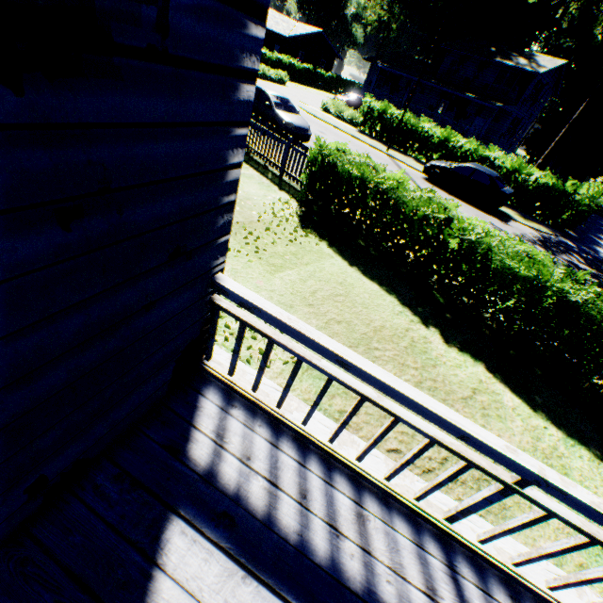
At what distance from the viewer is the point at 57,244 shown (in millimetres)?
1088

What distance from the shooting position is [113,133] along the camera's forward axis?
1.06 m

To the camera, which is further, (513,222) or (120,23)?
(513,222)

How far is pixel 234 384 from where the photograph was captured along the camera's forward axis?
271 centimetres

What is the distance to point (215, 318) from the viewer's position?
244 centimetres

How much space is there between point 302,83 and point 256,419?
53.4 metres

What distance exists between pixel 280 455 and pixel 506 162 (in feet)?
74.2

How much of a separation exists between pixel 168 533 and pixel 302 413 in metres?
1.27

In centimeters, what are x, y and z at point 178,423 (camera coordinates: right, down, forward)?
(-98, 98, 241)

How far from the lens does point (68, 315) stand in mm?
1278

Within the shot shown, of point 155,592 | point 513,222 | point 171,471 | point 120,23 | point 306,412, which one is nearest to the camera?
point 120,23

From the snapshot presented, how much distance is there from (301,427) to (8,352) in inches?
79.2

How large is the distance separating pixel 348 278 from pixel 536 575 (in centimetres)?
521

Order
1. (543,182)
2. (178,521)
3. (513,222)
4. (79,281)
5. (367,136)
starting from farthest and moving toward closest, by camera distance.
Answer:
(367,136) → (543,182) → (513,222) → (178,521) → (79,281)

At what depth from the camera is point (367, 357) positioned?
5004mm

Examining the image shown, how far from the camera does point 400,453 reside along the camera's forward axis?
12.7 ft

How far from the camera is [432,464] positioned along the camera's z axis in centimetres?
387

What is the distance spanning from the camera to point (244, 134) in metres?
1.70

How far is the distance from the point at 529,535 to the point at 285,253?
583 centimetres

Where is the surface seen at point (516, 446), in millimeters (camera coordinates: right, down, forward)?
(3227, 2168, 4520)

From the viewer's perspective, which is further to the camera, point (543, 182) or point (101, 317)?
point (543, 182)

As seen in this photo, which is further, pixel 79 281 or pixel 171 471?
pixel 171 471

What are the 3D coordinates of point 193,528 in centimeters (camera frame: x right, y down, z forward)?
(-70, 147, 196)
